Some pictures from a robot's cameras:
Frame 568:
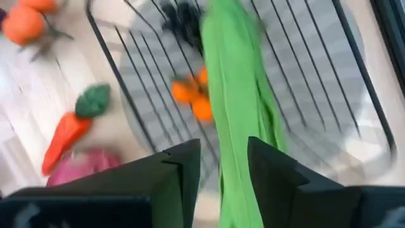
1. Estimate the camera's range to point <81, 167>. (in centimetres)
That's 28.3 centimeters.
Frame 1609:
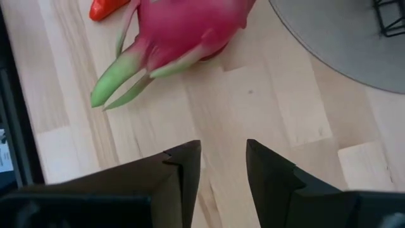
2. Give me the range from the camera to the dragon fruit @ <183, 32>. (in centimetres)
That's 15.2 centimeters.
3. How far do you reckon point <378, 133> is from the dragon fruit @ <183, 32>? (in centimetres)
Around 22.3 centimeters, point to point.
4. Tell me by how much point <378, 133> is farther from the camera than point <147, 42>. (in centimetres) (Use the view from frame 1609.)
5.1 centimeters behind.
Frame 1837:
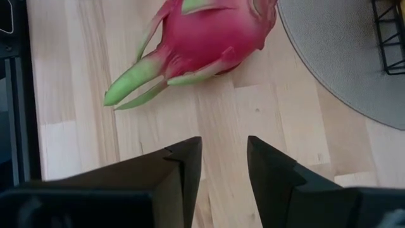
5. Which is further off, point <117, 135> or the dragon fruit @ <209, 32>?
Farther: point <117, 135>
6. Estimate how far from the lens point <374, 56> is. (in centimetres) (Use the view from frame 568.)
29.2 centimeters, roughly.
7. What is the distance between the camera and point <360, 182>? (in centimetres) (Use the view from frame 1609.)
I'd estimate 21.3 centimeters.
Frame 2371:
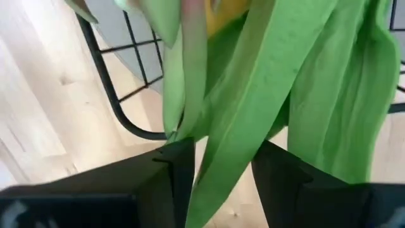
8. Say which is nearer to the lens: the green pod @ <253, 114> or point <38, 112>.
The closer one is the green pod @ <253, 114>.
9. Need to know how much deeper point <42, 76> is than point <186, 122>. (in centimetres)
I'd say 15.1 centimeters.
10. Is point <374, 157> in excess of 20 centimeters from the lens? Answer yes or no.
Yes.
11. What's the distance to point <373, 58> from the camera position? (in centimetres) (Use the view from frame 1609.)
It's roughly 21.6 centimeters from the lens.
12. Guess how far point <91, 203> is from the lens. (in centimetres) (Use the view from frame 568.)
That's 3.3 centimeters.
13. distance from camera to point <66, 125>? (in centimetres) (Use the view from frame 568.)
Roughly 32.2 centimeters.
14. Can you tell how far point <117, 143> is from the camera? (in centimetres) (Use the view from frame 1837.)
Point <117, 143> sits about 23.1 centimeters away.
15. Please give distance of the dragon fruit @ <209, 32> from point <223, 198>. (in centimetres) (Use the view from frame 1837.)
Approximately 16.8 centimeters.
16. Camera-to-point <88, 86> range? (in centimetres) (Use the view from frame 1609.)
23.4 centimeters.
